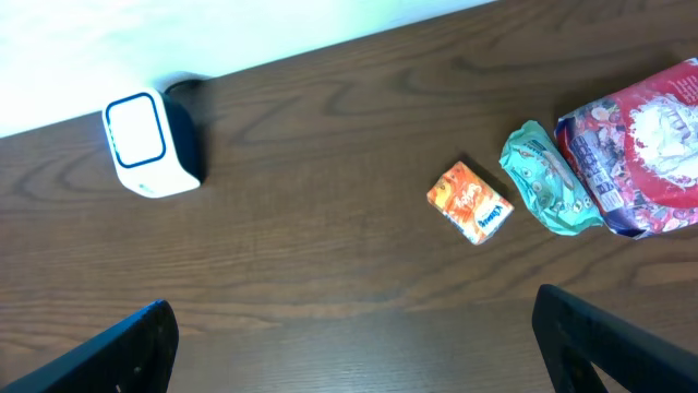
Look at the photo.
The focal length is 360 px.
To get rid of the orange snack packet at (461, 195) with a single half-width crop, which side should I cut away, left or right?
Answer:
right
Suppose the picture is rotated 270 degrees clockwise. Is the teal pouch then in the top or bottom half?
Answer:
top
